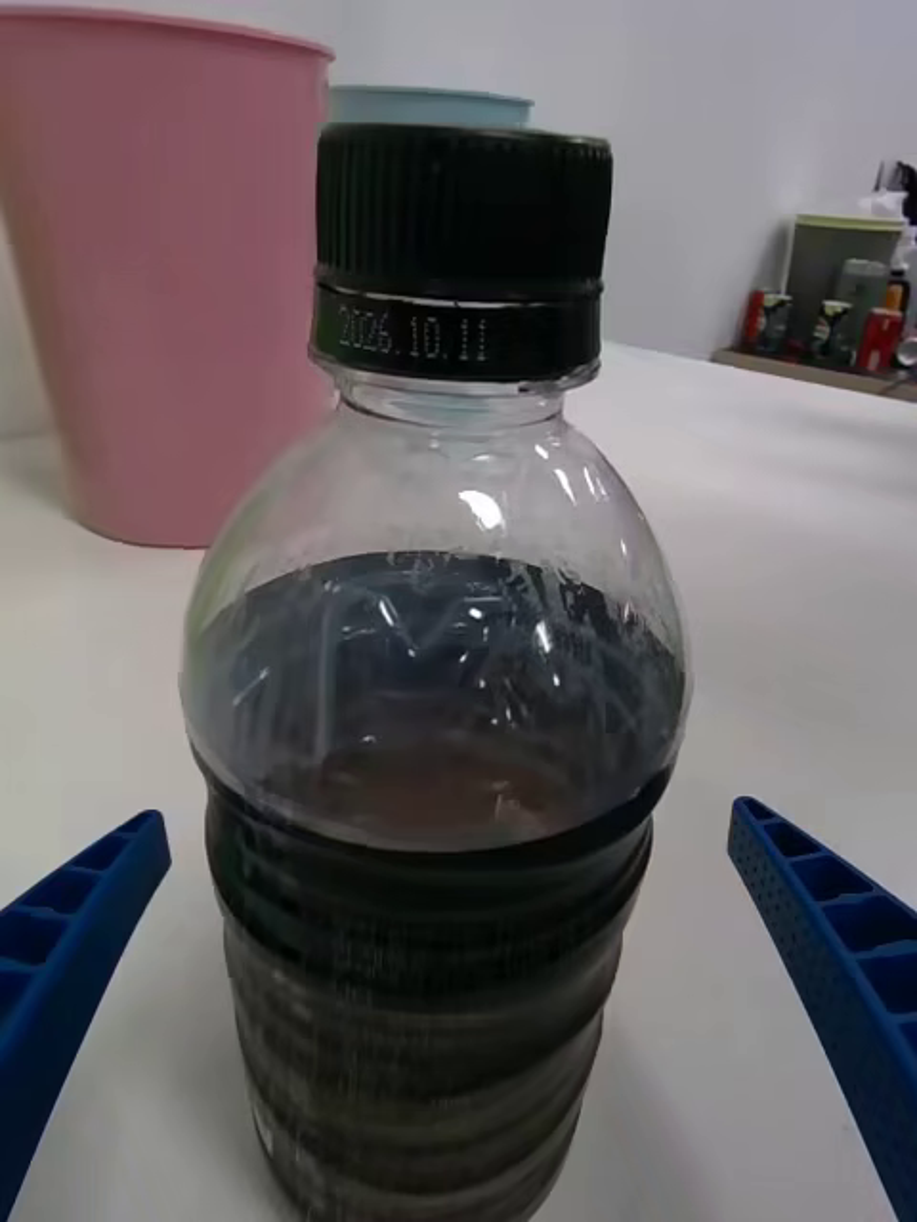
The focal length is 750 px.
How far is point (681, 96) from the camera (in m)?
1.032
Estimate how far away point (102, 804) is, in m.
0.241
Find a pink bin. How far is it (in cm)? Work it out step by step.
Pixel: (163, 268)
Edges: (160, 546), (166, 17)
Apparent size = sqrt((166 - 160)**2 + (546 - 17)**2) = 529 px
Actual size ~ 22.8 cm
Distance from the camera = focal length * actual size / apparent size = 750 * 22.8 / 529 = 32.3 cm
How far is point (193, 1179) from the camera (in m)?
0.152
